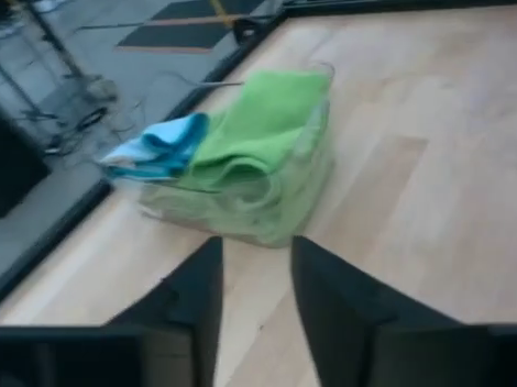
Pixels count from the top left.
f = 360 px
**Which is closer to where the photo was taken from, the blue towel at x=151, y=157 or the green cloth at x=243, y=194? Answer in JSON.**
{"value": "green cloth"}

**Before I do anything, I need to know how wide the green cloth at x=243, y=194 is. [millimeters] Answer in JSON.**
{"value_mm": 182}

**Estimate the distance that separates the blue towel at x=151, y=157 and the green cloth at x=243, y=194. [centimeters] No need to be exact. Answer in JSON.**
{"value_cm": 13}

